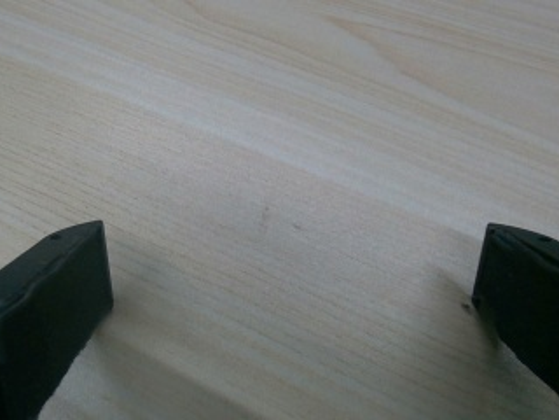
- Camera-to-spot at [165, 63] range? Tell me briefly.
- Somewhere near 135 millimetres.
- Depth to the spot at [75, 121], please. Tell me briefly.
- It's about 122 millimetres away.
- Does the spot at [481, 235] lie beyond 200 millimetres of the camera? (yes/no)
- No
